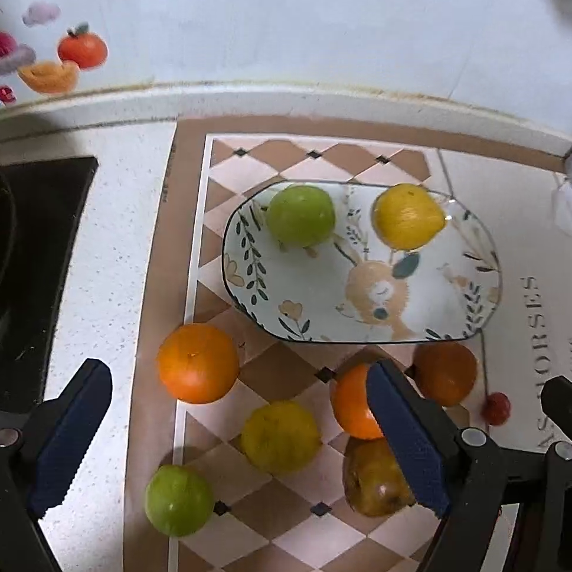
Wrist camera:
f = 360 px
**Question:** From the camera's view, which side of the green apple faces away from the yellow lemon, right or left, so a sideways reach there won't hit the yellow lemon?
**Answer:** left

**Question:** If the yellow fruit located at (280, 437) were pushed straight toward the yellow lemon, which way would it move from the camera's view, right or left?
**Answer:** right

**Question:** Suppose a detector swapped the horizontal pixel positions of the green fruit located at (179, 500) and the green apple, with x growing rightward. Would the x-value it gives the green apple be too large or too small?
**Answer:** too small

**Question:** In a left-to-right mirrored copy of this picture, which half holds the green fruit located at (179, 500): left or right?
**Answer:** right

**Question:** In a coordinate system for this image where y increases upward, would the yellow lemon get a lower y value than the yellow fruit located at (280, 437)?
**Answer:** no

